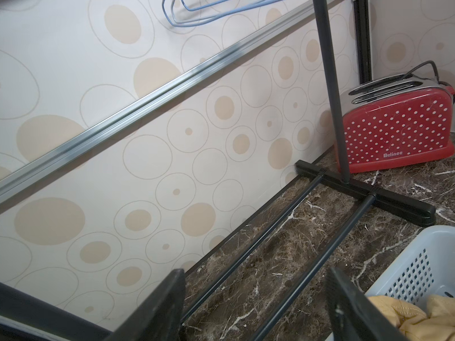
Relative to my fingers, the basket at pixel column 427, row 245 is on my right.
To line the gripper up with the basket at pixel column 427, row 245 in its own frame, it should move 11in to the right and 6in down.
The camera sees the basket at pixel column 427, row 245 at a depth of 12in.
